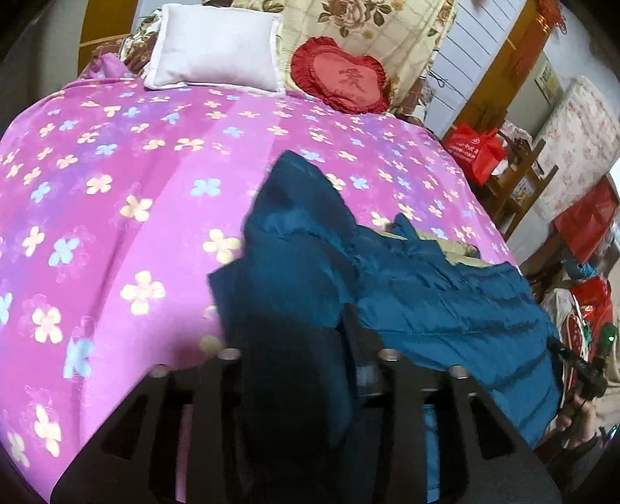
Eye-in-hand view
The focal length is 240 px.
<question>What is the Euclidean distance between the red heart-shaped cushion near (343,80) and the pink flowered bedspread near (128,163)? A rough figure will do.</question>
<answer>34 inches.</answer>
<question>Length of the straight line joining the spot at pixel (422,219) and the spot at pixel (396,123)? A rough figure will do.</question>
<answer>25 inches.</answer>
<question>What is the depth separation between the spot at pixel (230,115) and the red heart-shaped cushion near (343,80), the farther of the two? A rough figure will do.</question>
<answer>14 inches.</answer>
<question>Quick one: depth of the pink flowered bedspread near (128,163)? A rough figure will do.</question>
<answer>9 inches.</answer>
